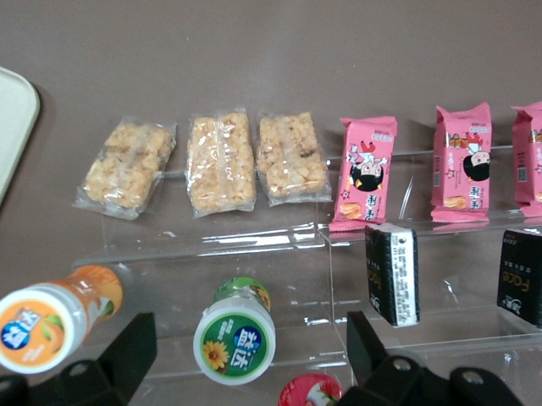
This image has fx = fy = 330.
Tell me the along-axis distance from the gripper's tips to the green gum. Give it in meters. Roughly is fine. 0.05 metres
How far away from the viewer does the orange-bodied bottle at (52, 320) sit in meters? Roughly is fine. 0.21 metres
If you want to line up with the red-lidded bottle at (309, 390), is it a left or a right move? right
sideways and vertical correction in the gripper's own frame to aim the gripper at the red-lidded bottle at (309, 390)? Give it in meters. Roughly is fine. 0.03 metres to the right; 0.08 metres down
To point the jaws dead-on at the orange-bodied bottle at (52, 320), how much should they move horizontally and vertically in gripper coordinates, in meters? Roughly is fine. 0.13 metres to the left; 0.03 metres down
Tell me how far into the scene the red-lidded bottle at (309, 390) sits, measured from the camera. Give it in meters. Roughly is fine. 0.22 metres
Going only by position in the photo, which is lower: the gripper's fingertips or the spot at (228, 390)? the spot at (228, 390)
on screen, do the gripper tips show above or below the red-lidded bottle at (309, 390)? above
